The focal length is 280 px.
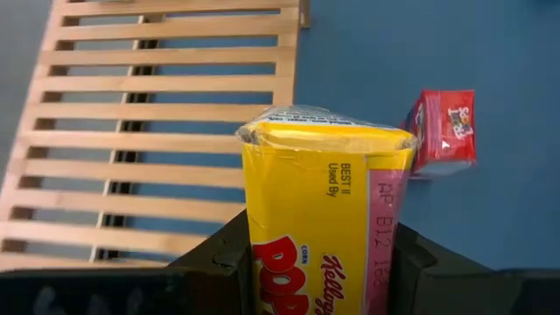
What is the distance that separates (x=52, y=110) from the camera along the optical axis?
0.843 ft

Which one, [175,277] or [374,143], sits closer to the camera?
[175,277]

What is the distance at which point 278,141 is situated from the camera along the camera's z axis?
0.214 ft

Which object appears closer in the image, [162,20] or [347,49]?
[162,20]

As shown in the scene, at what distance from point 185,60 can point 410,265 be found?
0.25 metres

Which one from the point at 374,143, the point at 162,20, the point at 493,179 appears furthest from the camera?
the point at 493,179

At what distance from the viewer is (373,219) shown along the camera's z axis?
0.218 ft

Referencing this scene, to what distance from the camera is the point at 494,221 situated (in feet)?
1.11

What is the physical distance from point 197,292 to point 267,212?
32 mm

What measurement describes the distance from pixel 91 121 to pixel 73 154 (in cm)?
3.3

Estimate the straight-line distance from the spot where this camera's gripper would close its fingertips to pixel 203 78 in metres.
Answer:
0.18

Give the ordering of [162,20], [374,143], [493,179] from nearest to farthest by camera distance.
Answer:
[374,143]
[162,20]
[493,179]

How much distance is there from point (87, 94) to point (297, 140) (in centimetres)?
27.2

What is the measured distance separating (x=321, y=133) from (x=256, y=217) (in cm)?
2.6

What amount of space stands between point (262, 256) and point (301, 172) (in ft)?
0.08

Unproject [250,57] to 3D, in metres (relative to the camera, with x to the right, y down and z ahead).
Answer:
(-0.027, -0.088, 0.242)

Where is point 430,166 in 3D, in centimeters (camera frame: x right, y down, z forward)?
(14.3, 0.6, 27.1)

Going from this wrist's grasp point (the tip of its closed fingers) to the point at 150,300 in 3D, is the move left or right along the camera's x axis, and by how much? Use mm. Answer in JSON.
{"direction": "left", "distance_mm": 27}

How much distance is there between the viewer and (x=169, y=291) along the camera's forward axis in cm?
3.5

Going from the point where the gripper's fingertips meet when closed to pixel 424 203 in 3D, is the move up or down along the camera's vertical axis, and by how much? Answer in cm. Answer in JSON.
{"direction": "down", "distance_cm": 3.5}

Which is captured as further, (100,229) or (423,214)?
(423,214)

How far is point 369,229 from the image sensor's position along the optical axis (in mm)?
67

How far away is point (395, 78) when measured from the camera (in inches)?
15.61

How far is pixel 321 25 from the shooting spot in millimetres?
430

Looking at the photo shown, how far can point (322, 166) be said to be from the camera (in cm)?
6.4

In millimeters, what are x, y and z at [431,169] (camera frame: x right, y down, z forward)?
(148, 9, 280)

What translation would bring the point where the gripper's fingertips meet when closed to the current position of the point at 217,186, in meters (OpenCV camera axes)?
(-0.061, 0.001, 0.111)
